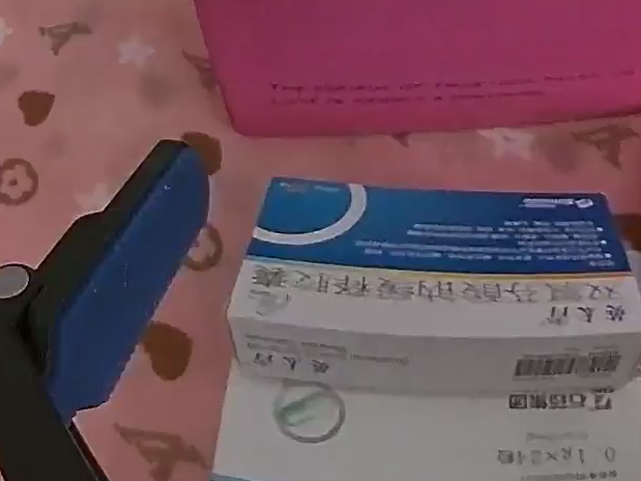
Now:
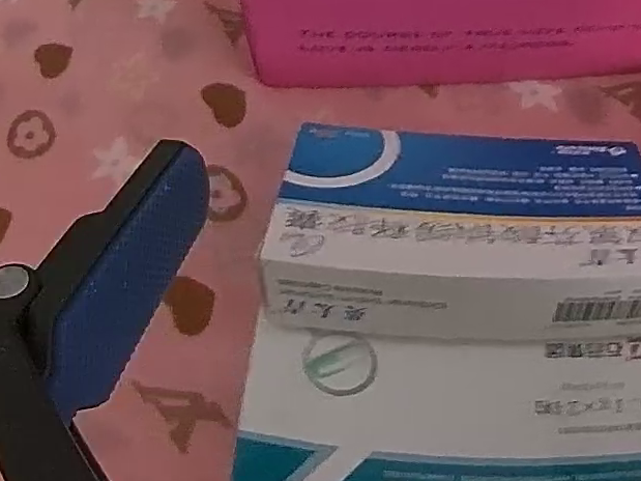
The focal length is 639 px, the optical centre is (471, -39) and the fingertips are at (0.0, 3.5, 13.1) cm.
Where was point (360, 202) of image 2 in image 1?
[325, 260]
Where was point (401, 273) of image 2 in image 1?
[363, 330]
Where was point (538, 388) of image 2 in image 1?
[502, 437]
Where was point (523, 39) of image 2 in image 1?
[494, 90]
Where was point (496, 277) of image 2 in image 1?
[456, 335]
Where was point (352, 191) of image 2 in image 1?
[318, 248]
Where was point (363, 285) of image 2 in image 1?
[327, 341]
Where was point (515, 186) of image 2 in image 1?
[478, 242]
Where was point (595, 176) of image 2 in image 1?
[560, 231]
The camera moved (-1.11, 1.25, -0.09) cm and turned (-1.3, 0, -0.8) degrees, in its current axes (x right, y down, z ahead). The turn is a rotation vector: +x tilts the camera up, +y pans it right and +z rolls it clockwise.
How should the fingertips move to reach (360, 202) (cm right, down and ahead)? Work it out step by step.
In image 1: (325, 260)
Lens distortion: too large to triangulate
Depth by eye ≈ 15.9 cm
Right of the camera ≈ -2.9 cm
Down from the camera ≈ 6.4 cm
Offset = (right, down, depth) − fingertips = (-2.9, 6.4, 15.9) − (0.0, 3.5, 13.1) = (-2.9, 2.9, 2.8) cm
Between the fingers? no
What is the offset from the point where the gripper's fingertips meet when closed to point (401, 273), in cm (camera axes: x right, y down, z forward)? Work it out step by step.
In image 1: (363, 330)
Lens distortion: too large to triangulate
Depth by eye ≈ 13.8 cm
Right of the camera ≈ -1.7 cm
Down from the camera ≈ 7.4 cm
Offset = (right, down, depth) − fingertips = (-1.7, 7.4, 13.8) − (0.0, 3.5, 13.1) = (-1.7, 3.9, 0.7) cm
Between the fingers? no
